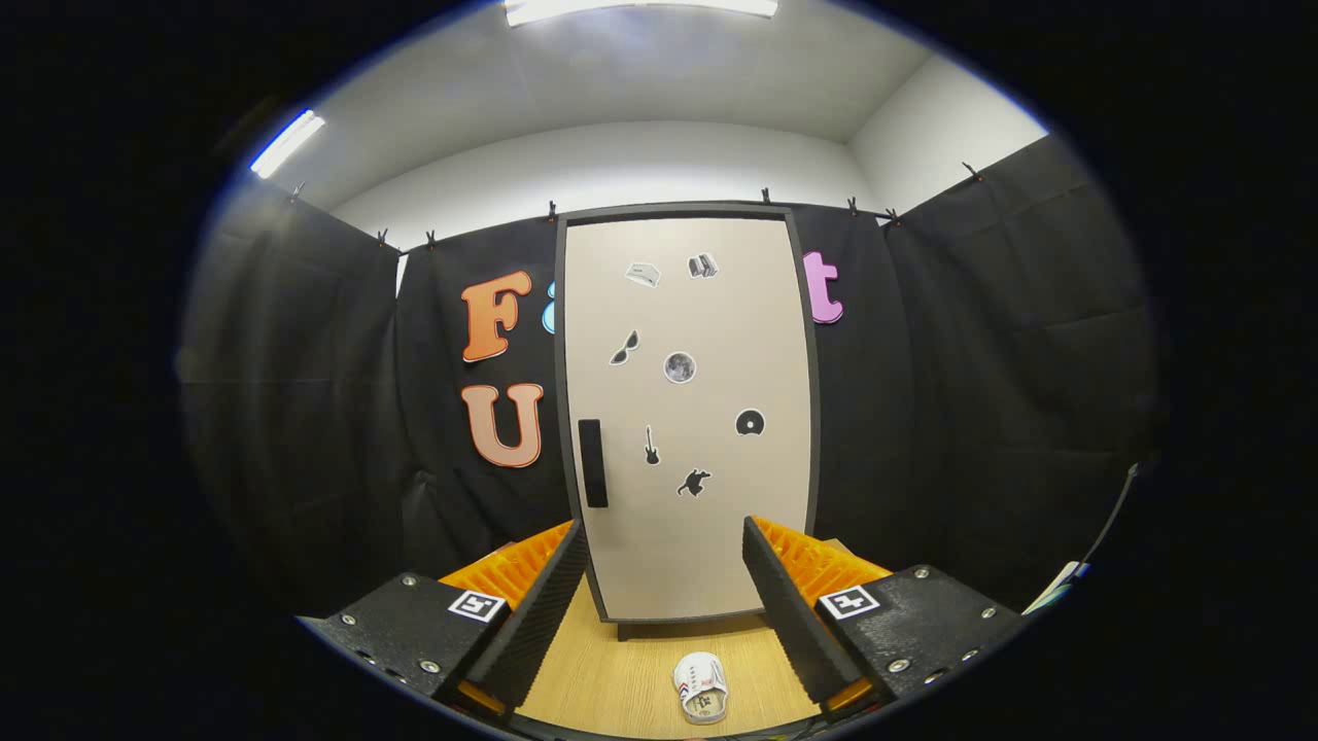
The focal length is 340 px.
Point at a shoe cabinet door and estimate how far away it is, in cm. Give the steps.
Position in the image: (688, 412)
Edges: (567, 415), (817, 410)
Span in pixels = sqrt((817 - 567)^2 + (415 - 410)^2) = 250 px
Actual span: about 37.9 cm
Distance from the camera = focal length * actual span / span in pixels = 340 * 37.9 / 250 = 51.5 cm
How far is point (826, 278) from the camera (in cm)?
103.8
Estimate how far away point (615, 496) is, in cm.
48.8
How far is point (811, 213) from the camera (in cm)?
104.1
